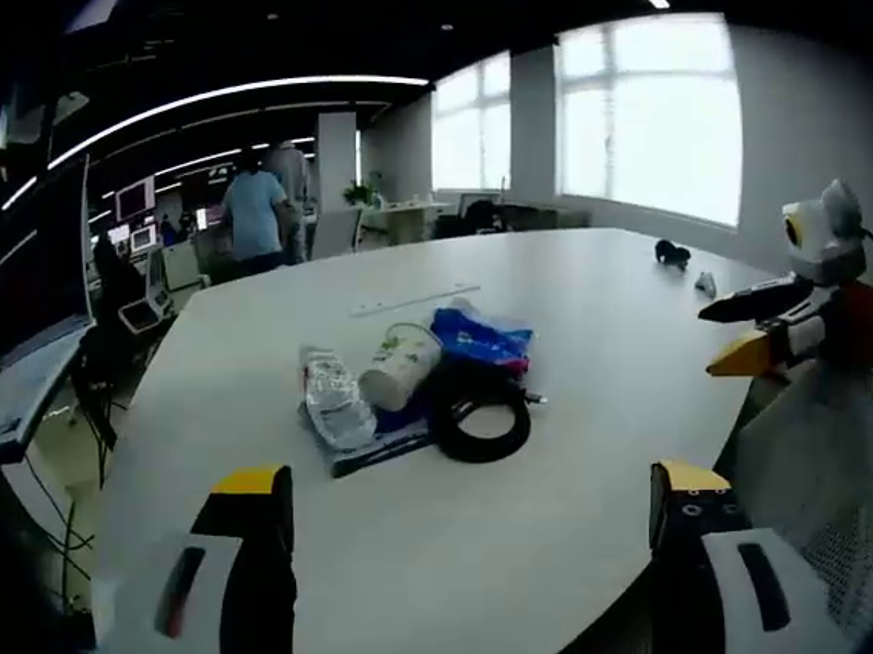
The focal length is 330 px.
Input: Any idea how wide the paper cup is?
(a) 10.7 cm
(b) 5.4 cm
(c) 21.4 cm
(d) 42.8 cm
Output: b
